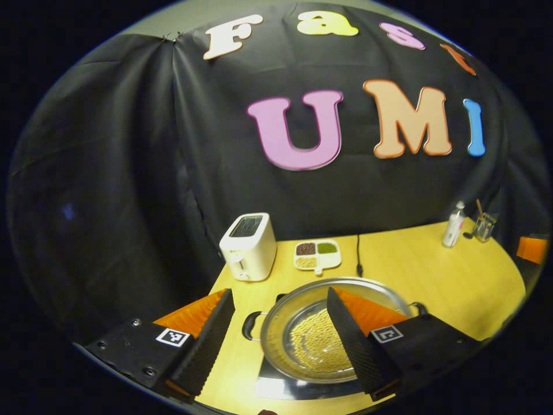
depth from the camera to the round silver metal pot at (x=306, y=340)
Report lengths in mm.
Around 279 mm
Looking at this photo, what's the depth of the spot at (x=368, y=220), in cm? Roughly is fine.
Around 58 cm
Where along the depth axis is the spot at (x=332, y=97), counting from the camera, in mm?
Around 421 mm
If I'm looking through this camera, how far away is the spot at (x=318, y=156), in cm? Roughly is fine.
Around 51 cm
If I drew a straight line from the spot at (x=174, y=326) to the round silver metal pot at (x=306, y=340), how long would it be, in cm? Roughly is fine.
Around 34 cm
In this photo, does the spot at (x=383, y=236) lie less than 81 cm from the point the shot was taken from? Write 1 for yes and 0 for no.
1
